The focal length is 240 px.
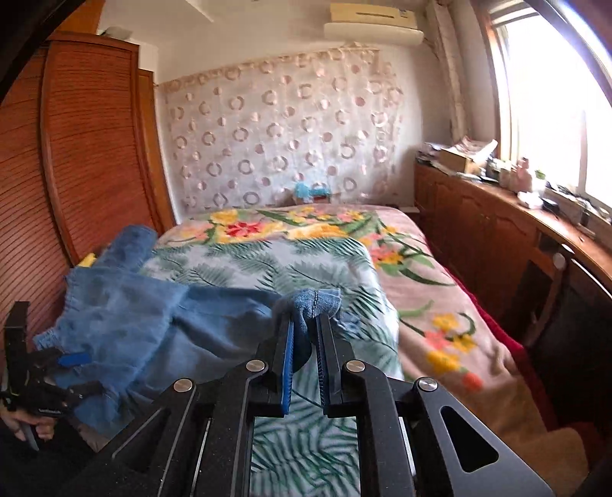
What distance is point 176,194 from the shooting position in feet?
6.786

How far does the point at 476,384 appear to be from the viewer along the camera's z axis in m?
0.359

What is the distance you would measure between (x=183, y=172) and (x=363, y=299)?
2278mm

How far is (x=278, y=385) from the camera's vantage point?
6.7 cm

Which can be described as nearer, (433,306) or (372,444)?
(372,444)

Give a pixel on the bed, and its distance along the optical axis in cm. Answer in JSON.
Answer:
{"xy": [336, 245], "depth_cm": 45.4}

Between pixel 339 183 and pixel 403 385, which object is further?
pixel 339 183

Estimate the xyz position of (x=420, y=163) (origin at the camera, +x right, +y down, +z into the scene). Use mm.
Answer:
(1040, -889, 1749)

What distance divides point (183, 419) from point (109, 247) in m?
0.636

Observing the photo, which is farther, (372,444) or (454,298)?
(454,298)

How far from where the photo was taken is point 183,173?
1963 millimetres

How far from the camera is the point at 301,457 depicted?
0.150 meters

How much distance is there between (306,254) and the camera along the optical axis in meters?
0.429

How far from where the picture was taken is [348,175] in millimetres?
1940

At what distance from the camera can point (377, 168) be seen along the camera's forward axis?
6.151 feet

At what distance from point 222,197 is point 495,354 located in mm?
2269

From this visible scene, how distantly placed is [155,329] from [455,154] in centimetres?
179.8

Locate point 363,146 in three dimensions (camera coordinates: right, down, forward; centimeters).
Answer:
(51.8, -100.5, 179.5)
